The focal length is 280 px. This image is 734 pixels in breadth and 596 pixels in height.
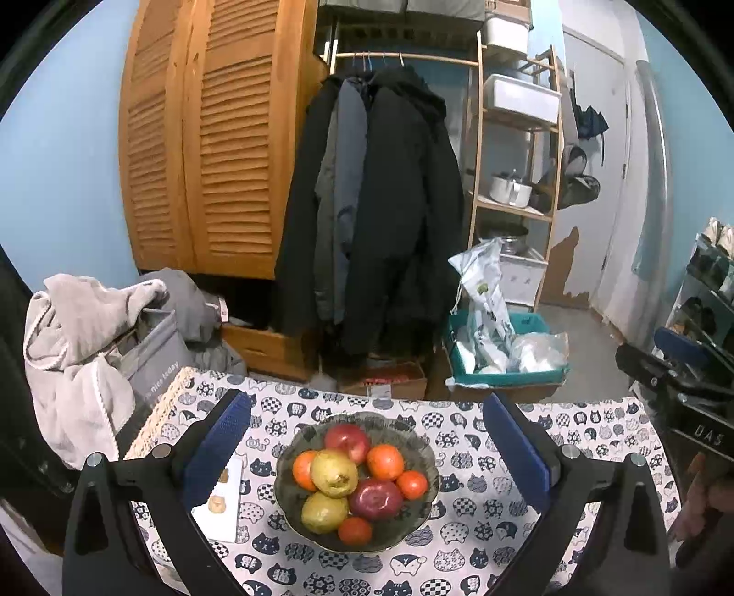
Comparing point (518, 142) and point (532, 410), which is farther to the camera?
point (518, 142)

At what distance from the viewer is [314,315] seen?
29.40 inches

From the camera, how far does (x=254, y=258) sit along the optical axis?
30.90 inches

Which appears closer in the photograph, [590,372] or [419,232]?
[419,232]

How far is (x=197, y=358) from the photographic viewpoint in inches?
31.28

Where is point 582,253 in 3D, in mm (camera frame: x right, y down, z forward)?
(1468, -379, 1459)

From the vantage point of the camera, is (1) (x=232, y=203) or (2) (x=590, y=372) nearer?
(1) (x=232, y=203)

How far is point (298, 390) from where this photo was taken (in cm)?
52.8

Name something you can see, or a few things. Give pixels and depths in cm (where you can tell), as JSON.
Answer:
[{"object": "wooden shelf rack", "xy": [519, 184], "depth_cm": 72.7}, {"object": "dark glass bowl", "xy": [425, 447]}, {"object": "cat-print tablecloth", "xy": [482, 514], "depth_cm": 31.5}, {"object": "white card", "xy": [220, 500], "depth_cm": 32.2}]

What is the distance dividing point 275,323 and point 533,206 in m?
1.043

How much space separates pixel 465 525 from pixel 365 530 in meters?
0.147

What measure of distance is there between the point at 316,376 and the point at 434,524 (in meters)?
0.803

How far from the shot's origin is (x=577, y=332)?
1402 mm

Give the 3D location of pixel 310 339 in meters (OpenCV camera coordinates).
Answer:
(-0.190, 0.107, 0.965)

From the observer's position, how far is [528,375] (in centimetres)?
61.9

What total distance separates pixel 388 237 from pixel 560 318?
156.5 cm

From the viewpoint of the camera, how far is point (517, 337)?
0.691m

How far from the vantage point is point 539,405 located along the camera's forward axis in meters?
0.487
